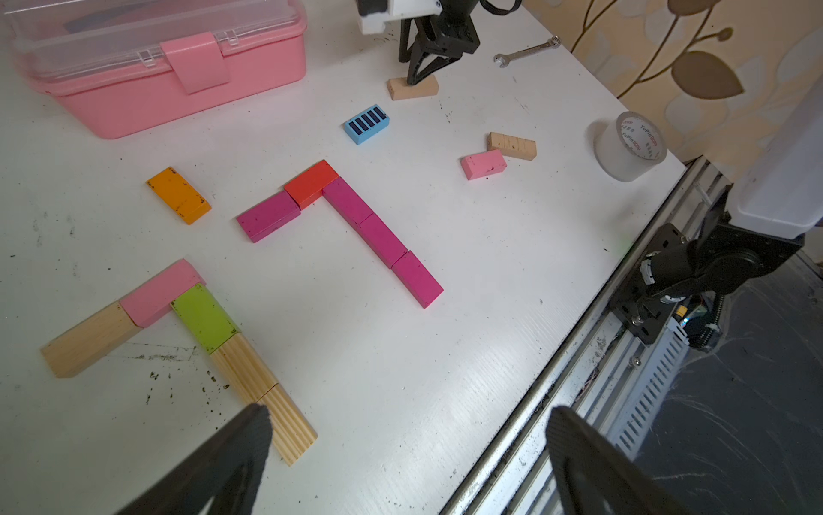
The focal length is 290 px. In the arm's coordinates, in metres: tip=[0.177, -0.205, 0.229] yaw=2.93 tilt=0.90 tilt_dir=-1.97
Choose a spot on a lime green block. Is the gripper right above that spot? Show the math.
Lime green block: pixel (204, 317)
Spot straight below the gripper: (362, 399)
Offset right in the image: about -0.153 m
Offset up in the image: about 0.067 m
Image right, in the arm's axes = (cos(yaw), sin(yaw)) = (cos(2.93), sin(2.93)) = (-0.978, 0.210)
Image up, in the arm's axes = (-sin(yaw), cos(yaw)) = (-0.210, -0.978)
Move = offset right * image right + offset up * image up = -0.153 * (-0.978, 0.210) + 0.067 * (-0.210, -0.978) = (0.136, -0.098) m
New position = tip + move = (0.177, -0.205) + (0.136, -0.098) = (0.313, -0.303) m
Length of the move = sqrt(0.136^2 + (-0.098)^2) = 0.168 m
Lined up (within 0.02 m)? 0.168 >= 0.02, so no
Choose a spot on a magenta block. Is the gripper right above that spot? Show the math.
Magenta block: pixel (267, 217)
Spot straight below the gripper: (362, 399)
Offset right in the image: about -0.115 m
Offset up in the image: about 0.170 m
Image right, in the arm's axes = (cos(yaw), sin(yaw)) = (cos(2.93), sin(2.93)) = (-0.978, 0.210)
Image up, in the arm's axes = (-sin(yaw), cos(yaw)) = (-0.210, -0.978)
Move = offset right * image right + offset up * image up = -0.115 * (-0.978, 0.210) + 0.170 * (-0.210, -0.978) = (0.077, -0.190) m
New position = tip + move = (0.177, -0.205) + (0.077, -0.190) = (0.254, -0.395) m
Length of the move = sqrt(0.077^2 + (-0.190)^2) = 0.205 m
Lined up (within 0.02 m)? 0.205 >= 0.02, so no
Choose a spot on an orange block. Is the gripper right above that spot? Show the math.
Orange block: pixel (167, 183)
Spot straight below the gripper: (362, 399)
Offset right in the image: about -0.217 m
Offset up in the image: about 0.194 m
Image right, in the arm's axes = (cos(yaw), sin(yaw)) = (cos(2.93), sin(2.93)) = (-0.978, 0.210)
Image up, in the arm's axes = (-sin(yaw), cos(yaw)) = (-0.210, -0.978)
Move = offset right * image right + offset up * image up = -0.217 * (-0.978, 0.210) + 0.194 * (-0.210, -0.978) = (0.171, -0.235) m
New position = tip + move = (0.177, -0.205) + (0.171, -0.235) = (0.348, -0.440) m
Length of the move = sqrt(0.171^2 + (-0.235)^2) = 0.291 m
Lined up (within 0.02 m)? 0.291 >= 0.02, so no
